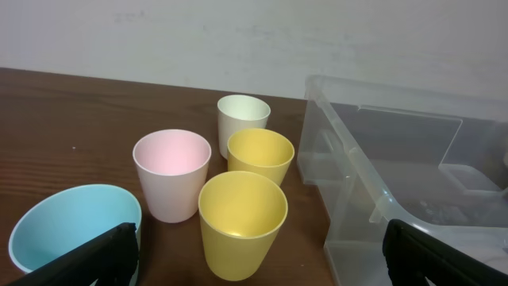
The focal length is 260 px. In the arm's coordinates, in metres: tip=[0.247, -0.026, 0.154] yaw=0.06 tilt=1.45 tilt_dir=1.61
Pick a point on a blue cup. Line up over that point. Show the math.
Blue cup: pixel (83, 210)
Going straight down, the gripper lands: below the image
Offset right in the image ≈ -0.123 m
Offset up in the image ≈ 0.082 m
Image right, in the arm's axes = (cos(yaw), sin(yaw)) = (cos(0.06), sin(0.06)) = (0.998, 0.060)
Image up, in the arm's axes = (-sin(yaw), cos(yaw)) = (-0.060, 0.998)
Move = offset right × image right + offset up × image up = -0.123 × (0.998, 0.060) + 0.082 × (-0.060, 0.998) = (-0.128, 0.074) m
New position = tip + move = (0.247, -0.026) + (-0.128, 0.074) = (0.119, 0.048) m
Length of the move = √((-0.128)² + 0.074²) = 0.148 m
Already lined up (within 0.02 m)? 0.148 ≥ 0.02, so no
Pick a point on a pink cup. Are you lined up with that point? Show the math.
Pink cup: pixel (171, 153)
Going straight down, the gripper lands: below the image
Offset right in the image ≈ -0.078 m
Offset up in the image ≈ 0.179 m
Image right, in the arm's axes = (cos(yaw), sin(yaw)) = (cos(0.06), sin(0.06)) = (0.998, 0.060)
Image up, in the arm's axes = (-sin(yaw), cos(yaw)) = (-0.060, 0.998)
Move = offset right × image right + offset up × image up = -0.078 × (0.998, 0.060) + 0.179 × (-0.060, 0.998) = (-0.089, 0.174) m
New position = tip + move = (0.247, -0.026) + (-0.089, 0.174) = (0.158, 0.148) m
Length of the move = √((-0.089)² + 0.174²) = 0.195 m
Lined up (within 0.02 m)? 0.195 ≥ 0.02, so no
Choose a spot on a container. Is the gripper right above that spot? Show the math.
Container: pixel (402, 150)
Going straight down, the gripper lands: below the image
Offset right in the image ≈ 0.282 m
Offset up in the image ≈ 0.309 m
Image right, in the arm's axes = (cos(yaw), sin(yaw)) = (cos(0.06), sin(0.06)) = (0.998, 0.060)
Image up, in the arm's axes = (-sin(yaw), cos(yaw)) = (-0.060, 0.998)
Move = offset right × image right + offset up × image up = 0.282 × (0.998, 0.060) + 0.309 × (-0.060, 0.998) = (0.263, 0.325) m
New position = tip + move = (0.247, -0.026) + (0.263, 0.325) = (0.510, 0.299) m
Length of the move = √(0.263² + 0.325²) = 0.418 m
Lined up (within 0.02 m)? 0.418 ≥ 0.02, so no
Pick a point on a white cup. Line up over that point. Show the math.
White cup: pixel (244, 110)
Going straight down, the gripper lands: below the image
Offset right in the image ≈ -0.002 m
Offset up in the image ≈ 0.293 m
Image right, in the arm's axes = (cos(yaw), sin(yaw)) = (cos(0.06), sin(0.06)) = (0.998, 0.060)
Image up, in the arm's axes = (-sin(yaw), cos(yaw)) = (-0.060, 0.998)
Move = offset right × image right + offset up × image up = -0.002 × (0.998, 0.060) + 0.293 × (-0.060, 0.998) = (-0.020, 0.292) m
New position = tip + move = (0.247, -0.026) + (-0.020, 0.292) = (0.227, 0.266) m
Length of the move = √((-0.020)² + 0.292²) = 0.293 m
Already lined up (within 0.02 m)? 0.293 ≥ 0.02, so no
